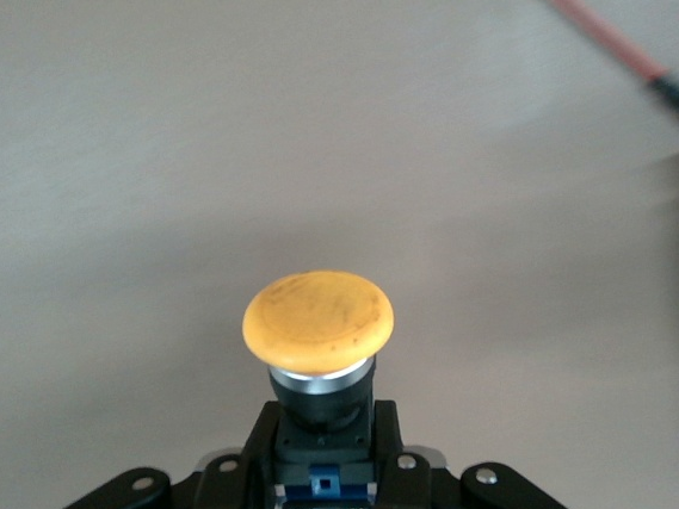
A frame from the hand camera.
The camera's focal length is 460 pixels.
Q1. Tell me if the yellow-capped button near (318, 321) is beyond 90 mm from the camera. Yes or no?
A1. yes

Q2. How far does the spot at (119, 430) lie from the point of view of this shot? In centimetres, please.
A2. 28.0

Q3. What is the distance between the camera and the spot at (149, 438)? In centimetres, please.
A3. 28.0

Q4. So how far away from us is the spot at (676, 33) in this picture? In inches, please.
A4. 8.4

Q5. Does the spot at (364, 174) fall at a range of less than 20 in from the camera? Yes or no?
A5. yes

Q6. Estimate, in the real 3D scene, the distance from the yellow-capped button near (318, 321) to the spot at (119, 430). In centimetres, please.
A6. 22.0

